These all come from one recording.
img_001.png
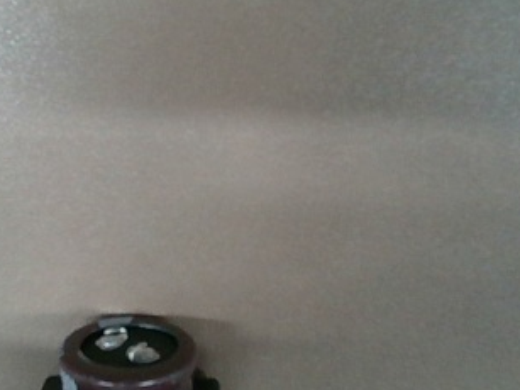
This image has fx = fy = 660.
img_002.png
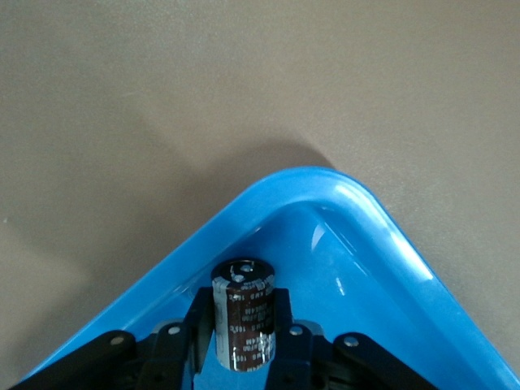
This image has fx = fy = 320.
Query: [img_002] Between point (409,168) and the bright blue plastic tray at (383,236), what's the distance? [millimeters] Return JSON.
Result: {"answer_mm": 44}
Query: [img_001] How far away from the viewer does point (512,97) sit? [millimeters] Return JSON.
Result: {"answer_mm": 147}
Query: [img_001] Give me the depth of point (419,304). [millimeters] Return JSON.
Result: {"answer_mm": 157}
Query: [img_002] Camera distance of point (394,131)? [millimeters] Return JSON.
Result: {"answer_mm": 146}
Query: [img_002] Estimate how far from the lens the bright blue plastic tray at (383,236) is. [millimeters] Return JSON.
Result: {"answer_mm": 127}
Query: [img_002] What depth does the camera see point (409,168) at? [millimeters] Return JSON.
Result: {"answer_mm": 151}
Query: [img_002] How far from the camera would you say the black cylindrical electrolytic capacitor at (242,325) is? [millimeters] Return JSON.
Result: {"answer_mm": 136}
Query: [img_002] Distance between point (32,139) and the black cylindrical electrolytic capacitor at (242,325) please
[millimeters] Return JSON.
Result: {"answer_mm": 129}
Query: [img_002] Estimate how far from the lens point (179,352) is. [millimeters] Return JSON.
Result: {"answer_mm": 99}
